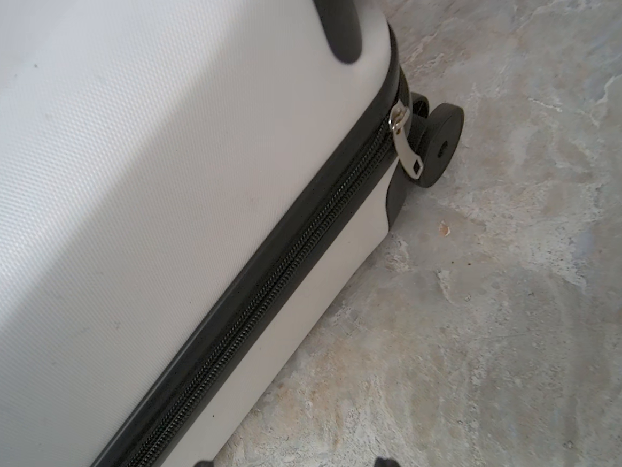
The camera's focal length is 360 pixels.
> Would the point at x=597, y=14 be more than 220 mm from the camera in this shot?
yes
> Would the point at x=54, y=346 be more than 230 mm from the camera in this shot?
no
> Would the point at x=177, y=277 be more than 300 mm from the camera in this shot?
no
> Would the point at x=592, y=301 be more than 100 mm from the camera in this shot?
yes
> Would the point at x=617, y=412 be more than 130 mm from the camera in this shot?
yes
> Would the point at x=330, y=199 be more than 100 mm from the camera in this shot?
yes
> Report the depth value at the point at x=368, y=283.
about 284 mm
